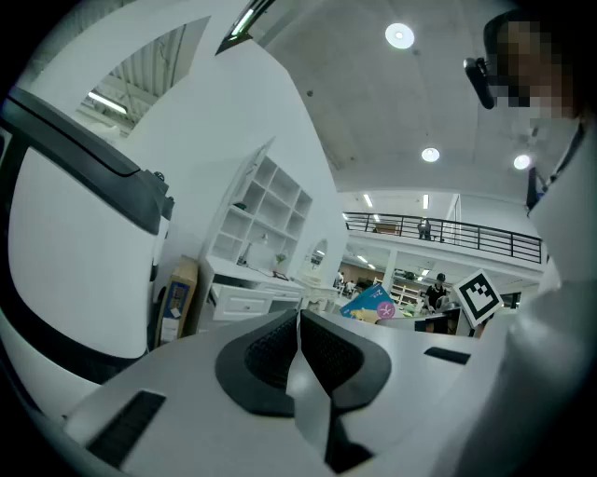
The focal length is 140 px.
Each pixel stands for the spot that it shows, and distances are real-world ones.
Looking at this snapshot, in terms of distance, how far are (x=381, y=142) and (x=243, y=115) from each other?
4413 millimetres

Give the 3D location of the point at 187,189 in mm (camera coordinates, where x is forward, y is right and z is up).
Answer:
(1080, -1012, 469)

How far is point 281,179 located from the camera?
5.364ft

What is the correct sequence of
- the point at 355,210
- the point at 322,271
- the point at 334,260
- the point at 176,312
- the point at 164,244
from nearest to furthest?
the point at 176,312 → the point at 164,244 → the point at 322,271 → the point at 334,260 → the point at 355,210

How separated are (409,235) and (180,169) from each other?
18.703ft

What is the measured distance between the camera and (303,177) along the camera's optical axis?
2022mm

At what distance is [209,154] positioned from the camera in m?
1.146

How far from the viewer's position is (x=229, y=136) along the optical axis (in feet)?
4.022

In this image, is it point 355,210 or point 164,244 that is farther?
point 355,210

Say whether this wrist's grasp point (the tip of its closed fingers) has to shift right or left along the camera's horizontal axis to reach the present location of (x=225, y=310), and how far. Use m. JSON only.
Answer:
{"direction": "left", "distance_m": 0.413}

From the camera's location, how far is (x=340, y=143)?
4.236 metres

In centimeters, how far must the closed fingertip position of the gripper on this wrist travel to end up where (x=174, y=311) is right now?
94.7

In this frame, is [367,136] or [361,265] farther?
[361,265]

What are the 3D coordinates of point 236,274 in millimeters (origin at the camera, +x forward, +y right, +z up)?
(976, -438, -254)

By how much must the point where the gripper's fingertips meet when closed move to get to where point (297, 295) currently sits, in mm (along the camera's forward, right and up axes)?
(1313, 1, -535)

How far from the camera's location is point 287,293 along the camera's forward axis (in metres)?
1.322

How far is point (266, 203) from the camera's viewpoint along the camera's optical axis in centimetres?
167.1

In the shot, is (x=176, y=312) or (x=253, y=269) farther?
(x=253, y=269)

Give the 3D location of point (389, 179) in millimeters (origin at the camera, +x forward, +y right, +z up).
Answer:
(4584, 3555, 2322)

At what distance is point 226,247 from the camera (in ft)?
4.645

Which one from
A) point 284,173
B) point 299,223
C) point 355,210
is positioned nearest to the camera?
point 284,173

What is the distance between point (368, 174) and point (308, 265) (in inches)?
188.68

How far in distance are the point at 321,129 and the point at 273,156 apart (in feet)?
11.535

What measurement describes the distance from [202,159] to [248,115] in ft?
2.566

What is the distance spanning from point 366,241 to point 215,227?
4.710 meters

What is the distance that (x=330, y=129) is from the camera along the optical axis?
3.796 m

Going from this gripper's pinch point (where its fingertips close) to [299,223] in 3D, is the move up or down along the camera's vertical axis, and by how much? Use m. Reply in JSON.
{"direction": "up", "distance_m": 0.278}
